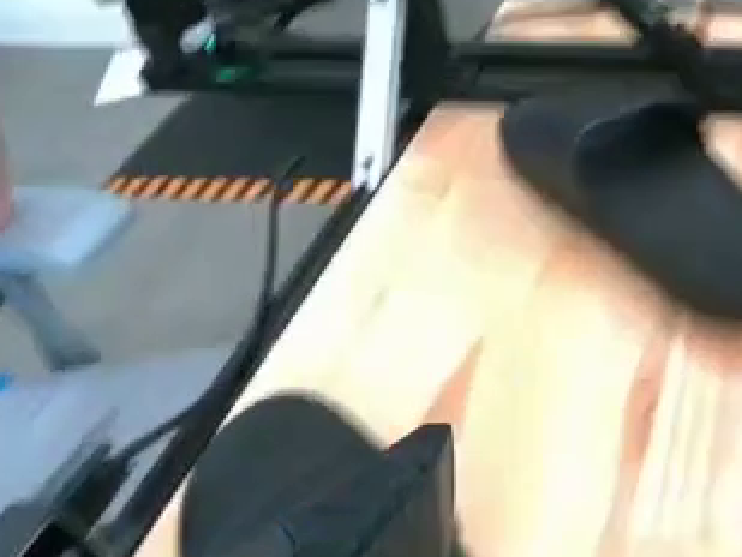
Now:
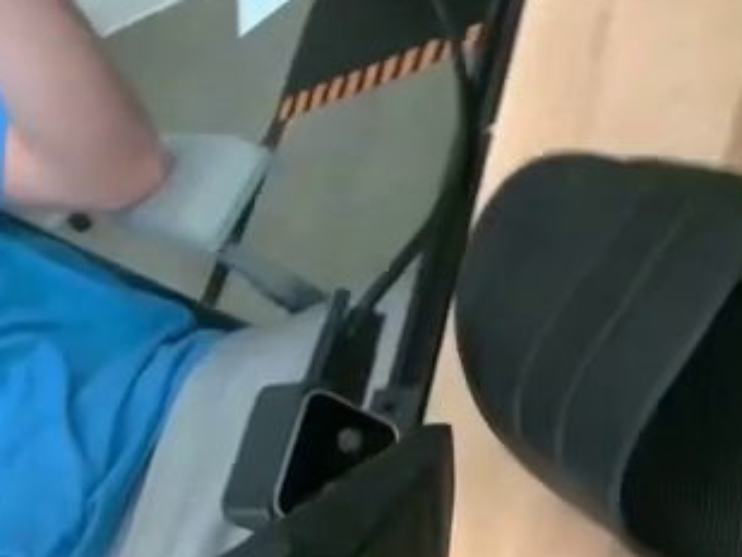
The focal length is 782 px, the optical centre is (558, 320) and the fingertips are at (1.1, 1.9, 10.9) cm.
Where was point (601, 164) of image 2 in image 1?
[322, 419]
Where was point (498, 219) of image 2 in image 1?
[242, 428]
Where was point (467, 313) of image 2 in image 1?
[193, 490]
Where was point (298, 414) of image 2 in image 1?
[34, 533]
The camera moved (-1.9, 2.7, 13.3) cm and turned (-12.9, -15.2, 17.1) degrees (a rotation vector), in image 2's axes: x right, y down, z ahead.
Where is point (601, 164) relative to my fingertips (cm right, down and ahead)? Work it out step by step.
Same point in image 1: (322, 419)
Lens distortion: small
With the camera's turn undone = (322, 419) rotated by (12.9, 15.2, -17.1) degrees = (547, 275)
Parallax in y = 275 - 164 = 111 px
Pixels from centre = 275 - 320 = -45 px
Depth = (focal length * move down - pixels from centre * move ahead) / parallax = (782 * 2.7 - (-45) * 13.3) / 111 = (2111.4 - (-598.5)) / 111 = 2709.9 / 111 = 24.4 cm
Right of the camera = (x - centre x) * depth / focal length = (601 - 558) * 24.4 / 782 = 1.3 cm
Down from the camera = (y - centre y) * depth / focal length = (164 - 320) * 24.4 / 782 = -4.9 cm
From the fingertips = (right, down, depth) - fingertips = (1.3, -4.9, 24.4) - (1.1, 1.9, 10.9) = (0.2, -6.8, 13.5) cm
Is that point where the fingertips would close? no
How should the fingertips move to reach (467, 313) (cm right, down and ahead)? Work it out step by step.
Same point in image 1: (193, 490)
Lens distortion: too large to triangulate
Depth by eye ≈ 25.3 cm
Right of the camera = (x - centre x) * depth / focal length = (467 - 558) * 25.3 / 782 = -2.9 cm
Down from the camera = (y - centre y) * depth / focal length = (313 - 320) * 25.3 / 782 = -0.2 cm
From the fingertips = (right, down, depth) - fingertips = (-2.9, -0.2, 25.3) - (1.1, 1.9, 10.9) = (-4.0, -2.1, 14.4) cm
Is that point where the fingertips would close? no
